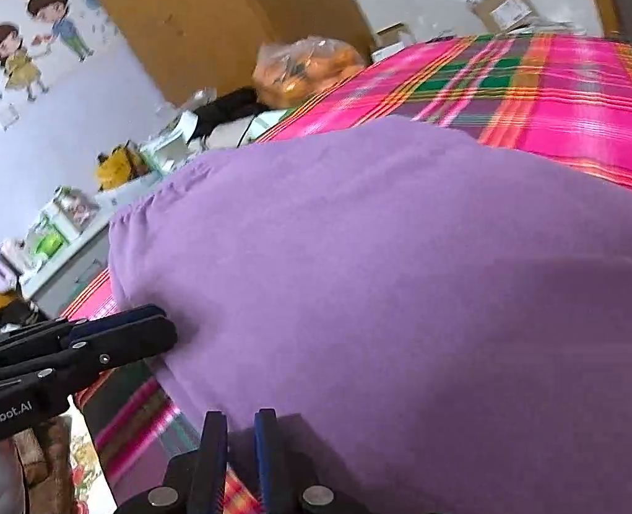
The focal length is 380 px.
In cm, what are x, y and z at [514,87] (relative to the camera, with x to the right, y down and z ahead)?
(20.2, -17.3, 31.4)

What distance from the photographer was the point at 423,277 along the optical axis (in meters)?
0.155

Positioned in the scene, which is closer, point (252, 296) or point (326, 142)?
point (252, 296)

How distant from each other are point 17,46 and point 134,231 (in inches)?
64.34

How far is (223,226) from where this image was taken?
26.9 cm

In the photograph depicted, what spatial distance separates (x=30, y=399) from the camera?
0.350 feet

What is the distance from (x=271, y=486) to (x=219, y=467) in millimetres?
15

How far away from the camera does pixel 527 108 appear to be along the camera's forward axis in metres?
0.269

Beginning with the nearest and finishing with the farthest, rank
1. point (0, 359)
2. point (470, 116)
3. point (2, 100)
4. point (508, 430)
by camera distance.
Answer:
point (508, 430) < point (0, 359) < point (470, 116) < point (2, 100)

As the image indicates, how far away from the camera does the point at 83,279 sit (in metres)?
1.057

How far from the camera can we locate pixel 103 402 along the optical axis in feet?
0.608

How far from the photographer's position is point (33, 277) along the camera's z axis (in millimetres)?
1016

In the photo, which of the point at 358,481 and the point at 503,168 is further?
the point at 503,168

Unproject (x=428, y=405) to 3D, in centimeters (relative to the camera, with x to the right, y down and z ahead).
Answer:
(3.8, 4.6, 11.4)

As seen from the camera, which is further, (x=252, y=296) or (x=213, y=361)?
(x=252, y=296)

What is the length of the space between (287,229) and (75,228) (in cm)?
114.3

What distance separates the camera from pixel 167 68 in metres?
1.455

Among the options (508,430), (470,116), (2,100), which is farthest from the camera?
(2,100)

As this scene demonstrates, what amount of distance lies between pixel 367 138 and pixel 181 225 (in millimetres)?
166

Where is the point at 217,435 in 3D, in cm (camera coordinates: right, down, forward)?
(-2.7, 5.1, 9.8)

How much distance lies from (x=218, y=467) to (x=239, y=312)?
0.109 meters

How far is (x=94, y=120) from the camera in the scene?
1432 mm

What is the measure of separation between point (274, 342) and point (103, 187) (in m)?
1.478
